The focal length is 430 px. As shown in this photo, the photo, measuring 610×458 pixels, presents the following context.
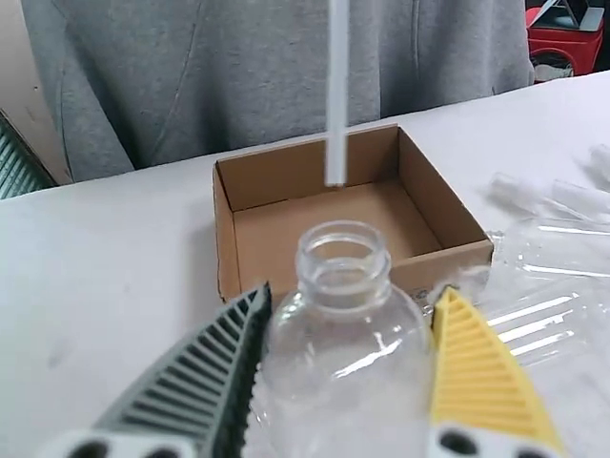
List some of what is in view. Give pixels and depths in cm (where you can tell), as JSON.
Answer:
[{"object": "cardboard box", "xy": [325, 215], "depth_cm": 40.2}, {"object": "clear bottle", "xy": [345, 329]}]

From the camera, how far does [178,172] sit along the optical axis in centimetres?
50.6

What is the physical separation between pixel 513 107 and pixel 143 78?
0.420 metres

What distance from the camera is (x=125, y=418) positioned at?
0.082m

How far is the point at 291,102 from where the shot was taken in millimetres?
483

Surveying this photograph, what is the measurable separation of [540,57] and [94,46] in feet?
2.510

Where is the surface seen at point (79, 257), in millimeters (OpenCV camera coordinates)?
(-221, 27, 421)

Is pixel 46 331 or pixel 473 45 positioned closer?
pixel 46 331

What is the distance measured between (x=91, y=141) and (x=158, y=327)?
263 mm

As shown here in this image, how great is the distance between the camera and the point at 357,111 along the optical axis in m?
0.511

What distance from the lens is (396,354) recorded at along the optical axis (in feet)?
0.355

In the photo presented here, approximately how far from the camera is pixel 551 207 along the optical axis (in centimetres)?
35.1

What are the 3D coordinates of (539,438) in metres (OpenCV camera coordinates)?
(0.042, 0.038, 0.078)

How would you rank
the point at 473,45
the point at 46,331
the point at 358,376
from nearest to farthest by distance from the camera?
the point at 358,376 → the point at 46,331 → the point at 473,45

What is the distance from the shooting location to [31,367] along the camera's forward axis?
1.055 ft

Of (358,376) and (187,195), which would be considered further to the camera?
(187,195)

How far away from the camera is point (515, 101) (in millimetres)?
523

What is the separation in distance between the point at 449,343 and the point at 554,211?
0.292 m
